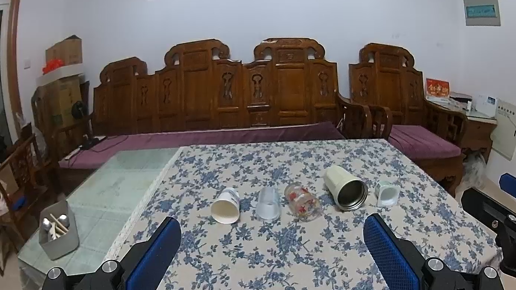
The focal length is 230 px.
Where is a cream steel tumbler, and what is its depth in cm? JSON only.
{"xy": [346, 187], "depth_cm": 57.9}
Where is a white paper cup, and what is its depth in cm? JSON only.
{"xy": [226, 205], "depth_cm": 52.3}
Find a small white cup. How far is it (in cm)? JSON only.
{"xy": [387, 192], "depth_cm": 55.9}
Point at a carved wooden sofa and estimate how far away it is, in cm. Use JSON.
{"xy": [236, 94], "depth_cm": 160.7}
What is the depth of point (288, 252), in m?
0.448
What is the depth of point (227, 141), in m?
1.386
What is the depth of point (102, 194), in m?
0.635
